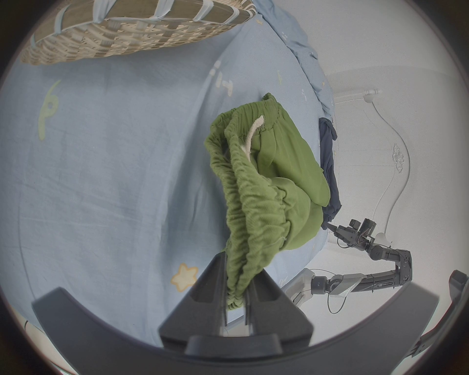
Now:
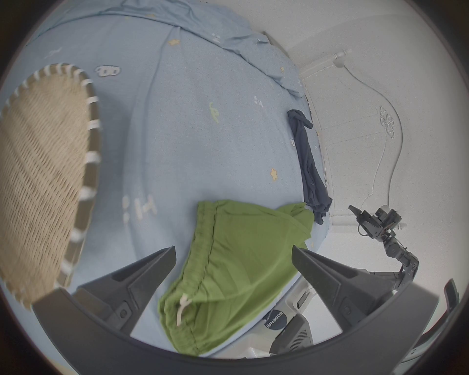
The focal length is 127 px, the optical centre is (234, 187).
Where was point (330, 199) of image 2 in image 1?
[340, 205]
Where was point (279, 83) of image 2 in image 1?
[317, 94]
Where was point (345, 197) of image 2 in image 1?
[346, 217]
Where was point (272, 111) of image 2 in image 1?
[311, 109]
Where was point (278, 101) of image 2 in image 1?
[315, 106]
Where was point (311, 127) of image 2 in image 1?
[334, 138]
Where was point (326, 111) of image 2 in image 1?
[346, 136]
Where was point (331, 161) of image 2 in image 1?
[340, 181]
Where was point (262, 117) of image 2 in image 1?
[305, 107]
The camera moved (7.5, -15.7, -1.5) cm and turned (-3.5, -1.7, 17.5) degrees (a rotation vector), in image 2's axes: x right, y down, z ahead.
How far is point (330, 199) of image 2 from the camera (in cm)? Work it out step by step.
Same point in image 1: (340, 205)
Lens distortion: too large to triangulate
Estimated depth ≈ 48.6 cm
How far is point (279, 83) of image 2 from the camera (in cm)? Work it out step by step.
Same point in image 1: (317, 94)
Lens distortion: too large to triangulate
Estimated depth ≈ 51.5 cm
